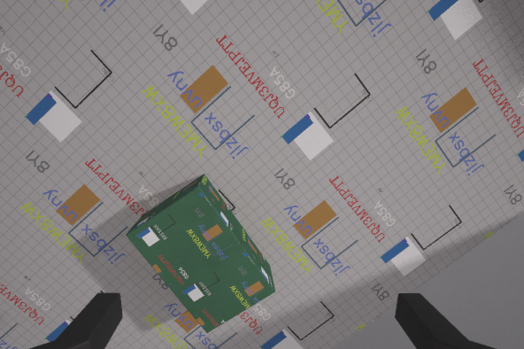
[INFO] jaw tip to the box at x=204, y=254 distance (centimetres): 16.5
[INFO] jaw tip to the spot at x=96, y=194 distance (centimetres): 25.0
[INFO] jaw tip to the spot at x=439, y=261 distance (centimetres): 30.2
